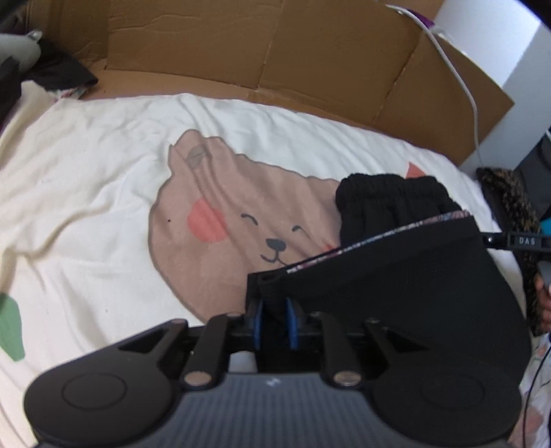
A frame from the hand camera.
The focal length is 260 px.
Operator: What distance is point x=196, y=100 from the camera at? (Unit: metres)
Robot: 0.259 m
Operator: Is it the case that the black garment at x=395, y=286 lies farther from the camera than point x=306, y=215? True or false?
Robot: false
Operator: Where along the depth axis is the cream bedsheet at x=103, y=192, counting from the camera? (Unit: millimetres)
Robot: 171 mm
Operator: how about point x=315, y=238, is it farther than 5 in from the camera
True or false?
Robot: true
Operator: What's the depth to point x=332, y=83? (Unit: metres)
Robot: 0.340 m
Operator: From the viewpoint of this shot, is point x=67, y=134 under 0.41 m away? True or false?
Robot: true
